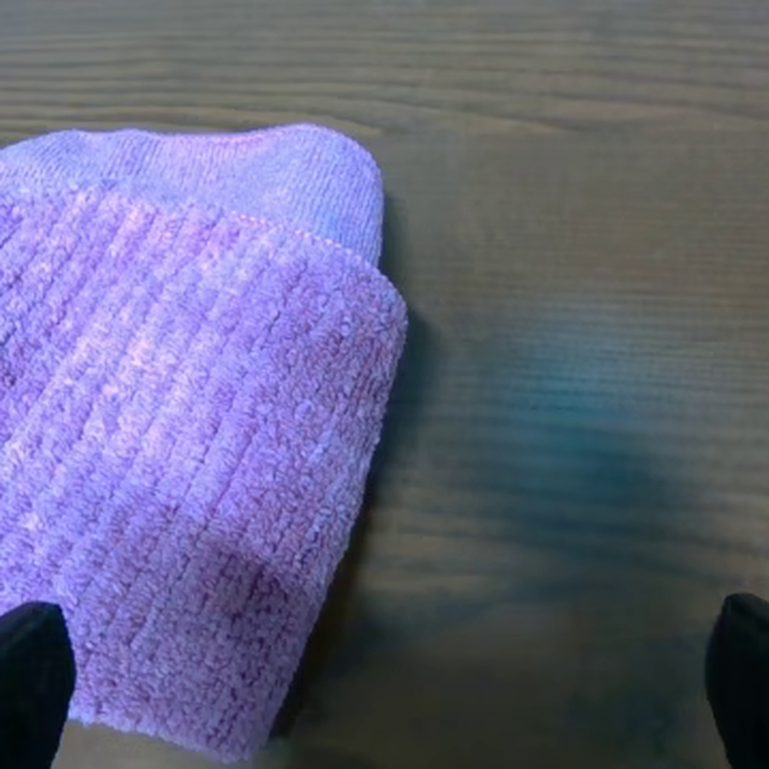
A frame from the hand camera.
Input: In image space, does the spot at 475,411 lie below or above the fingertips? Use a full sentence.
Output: The spot at 475,411 appears above the fingertips in the image.
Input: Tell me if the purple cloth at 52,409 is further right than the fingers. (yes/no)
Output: No.
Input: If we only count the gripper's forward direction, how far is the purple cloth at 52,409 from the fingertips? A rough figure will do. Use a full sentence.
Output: Depth-wise, along the approach, the purple cloth at 52,409 lies in front of the fingers by 3 in.
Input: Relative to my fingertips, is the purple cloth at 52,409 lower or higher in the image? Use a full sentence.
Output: The purple cloth at 52,409 is higher in the image.
